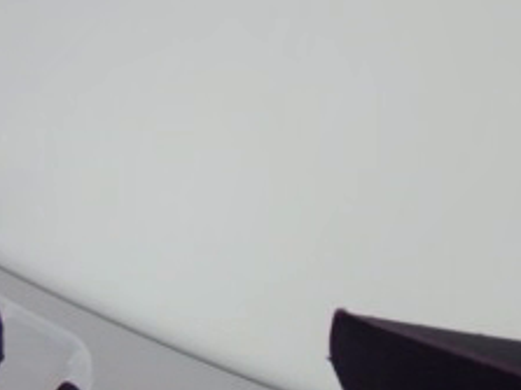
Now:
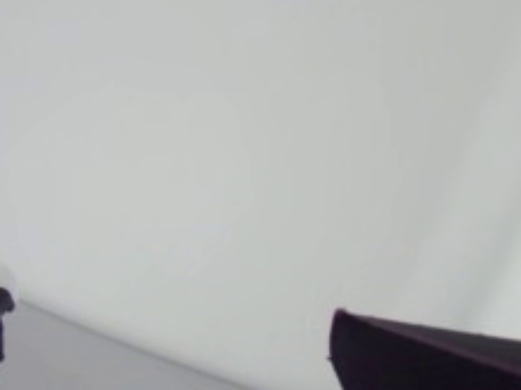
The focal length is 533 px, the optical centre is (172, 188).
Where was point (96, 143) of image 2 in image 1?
[192, 135]
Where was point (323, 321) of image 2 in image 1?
hidden
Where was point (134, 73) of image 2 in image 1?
[240, 48]
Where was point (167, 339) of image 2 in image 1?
[268, 362]
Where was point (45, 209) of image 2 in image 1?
[128, 211]
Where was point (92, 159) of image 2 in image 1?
[186, 155]
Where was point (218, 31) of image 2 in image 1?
out of view
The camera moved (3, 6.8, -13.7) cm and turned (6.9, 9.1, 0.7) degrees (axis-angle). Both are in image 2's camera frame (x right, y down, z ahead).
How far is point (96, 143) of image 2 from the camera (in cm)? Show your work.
In image 1: (192, 135)
Lens distortion: small
With the camera's turn undone = (192, 135) rotated by (-6.9, -9.1, -0.7) degrees = (107, 200)
Parallax in y = 200 - 143 = 57 px
Pixels from centre = 200 - 188 = 12 px
Depth = (focal length * move down - pixels from centre * move ahead) / parallax = (533 * 6.8 - 12 * (-13.7)) / 57 = (3624.4 - (-164.4)) / 57 = 3788.8 / 57 = 66.5 cm
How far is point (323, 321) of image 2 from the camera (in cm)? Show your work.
In image 1: hidden, so can't triangulate
Depth by eye ~ 70.4 cm
